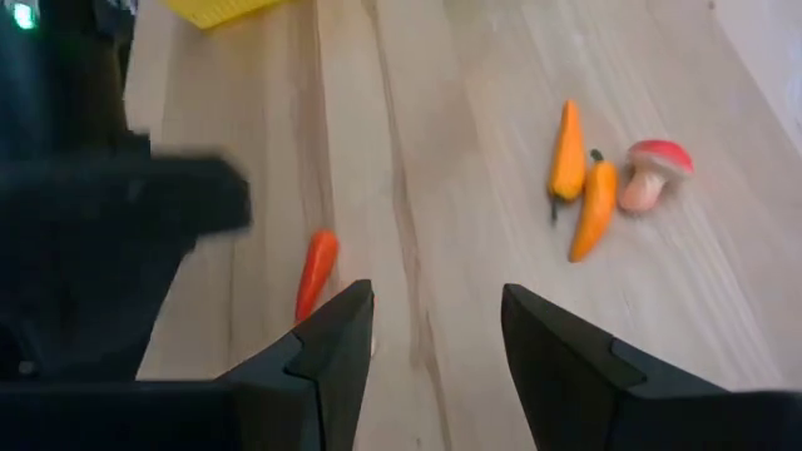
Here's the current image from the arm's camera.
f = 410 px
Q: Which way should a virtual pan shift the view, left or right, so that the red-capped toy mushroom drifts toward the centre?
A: Right
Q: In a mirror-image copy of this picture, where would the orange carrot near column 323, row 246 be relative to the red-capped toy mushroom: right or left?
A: Right
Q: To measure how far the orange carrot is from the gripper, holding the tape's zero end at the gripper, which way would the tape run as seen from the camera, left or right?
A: Left
